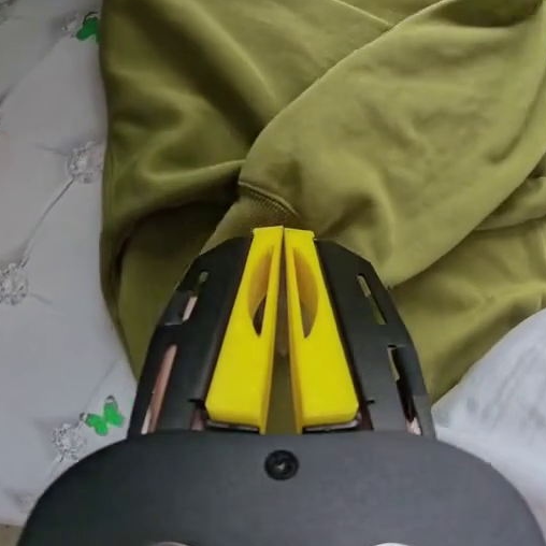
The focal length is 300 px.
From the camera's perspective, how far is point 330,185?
0.180 m

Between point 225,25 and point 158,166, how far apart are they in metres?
0.134

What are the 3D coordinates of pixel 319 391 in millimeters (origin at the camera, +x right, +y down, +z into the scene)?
(11, 29, 70)

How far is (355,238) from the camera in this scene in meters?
0.195

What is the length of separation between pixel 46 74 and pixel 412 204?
322 millimetres

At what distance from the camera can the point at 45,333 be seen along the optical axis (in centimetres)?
19.2

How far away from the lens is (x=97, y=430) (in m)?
0.200

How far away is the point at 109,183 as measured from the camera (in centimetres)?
17.8

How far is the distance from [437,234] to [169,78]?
23.4 cm

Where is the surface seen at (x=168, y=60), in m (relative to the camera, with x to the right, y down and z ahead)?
(-0.078, -0.149, 0.175)

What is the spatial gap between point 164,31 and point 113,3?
59 millimetres

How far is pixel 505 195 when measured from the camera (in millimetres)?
219

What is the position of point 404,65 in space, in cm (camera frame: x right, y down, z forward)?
(11.6, -18.0, 20.8)

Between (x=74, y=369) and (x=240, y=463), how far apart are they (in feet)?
0.683

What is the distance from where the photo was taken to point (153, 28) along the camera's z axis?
0.164 metres

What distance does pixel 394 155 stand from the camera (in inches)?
8.28

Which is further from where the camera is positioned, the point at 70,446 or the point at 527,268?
the point at 527,268

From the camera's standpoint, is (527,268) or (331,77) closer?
(331,77)

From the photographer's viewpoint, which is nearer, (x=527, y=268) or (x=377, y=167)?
(x=377, y=167)

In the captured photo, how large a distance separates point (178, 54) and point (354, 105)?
136 millimetres

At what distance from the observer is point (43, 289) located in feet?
0.624
